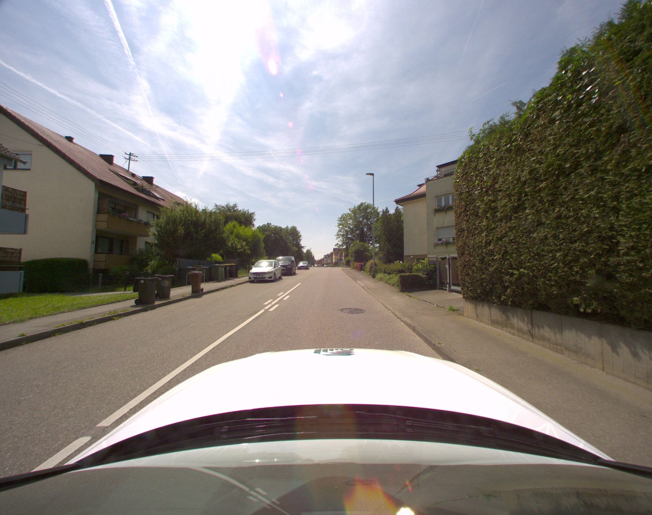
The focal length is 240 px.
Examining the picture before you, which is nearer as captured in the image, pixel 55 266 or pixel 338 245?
pixel 55 266

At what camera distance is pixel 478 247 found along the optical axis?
4.88 meters

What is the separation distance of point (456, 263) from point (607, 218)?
10.8ft

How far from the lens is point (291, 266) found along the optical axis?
2446cm

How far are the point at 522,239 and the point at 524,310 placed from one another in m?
1.21

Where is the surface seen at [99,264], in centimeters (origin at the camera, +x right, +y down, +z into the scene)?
(-1530, 54, 1613)

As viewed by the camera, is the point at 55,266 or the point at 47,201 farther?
the point at 47,201

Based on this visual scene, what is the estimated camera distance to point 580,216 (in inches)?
112

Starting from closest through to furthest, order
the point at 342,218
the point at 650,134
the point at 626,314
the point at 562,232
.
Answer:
the point at 650,134 → the point at 626,314 → the point at 562,232 → the point at 342,218

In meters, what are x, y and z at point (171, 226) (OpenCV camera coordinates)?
(-11.00, -2.00, 16.86)

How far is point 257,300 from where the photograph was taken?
9023 mm

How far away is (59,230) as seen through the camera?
52.6 ft

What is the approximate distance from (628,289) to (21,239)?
26.8 meters

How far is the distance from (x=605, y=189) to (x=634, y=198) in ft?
0.92

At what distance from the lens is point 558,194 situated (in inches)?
121

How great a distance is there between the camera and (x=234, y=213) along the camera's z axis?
4393 cm

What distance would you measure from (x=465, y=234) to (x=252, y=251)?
33815mm

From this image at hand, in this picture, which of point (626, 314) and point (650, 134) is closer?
point (650, 134)

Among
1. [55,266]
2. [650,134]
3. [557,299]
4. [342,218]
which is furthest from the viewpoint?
[342,218]

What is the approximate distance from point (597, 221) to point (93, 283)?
2420 centimetres

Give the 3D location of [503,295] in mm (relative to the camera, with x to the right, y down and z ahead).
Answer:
(3113, 692, 4385)

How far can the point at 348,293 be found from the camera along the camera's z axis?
10.7 metres

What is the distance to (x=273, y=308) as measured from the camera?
7388 millimetres
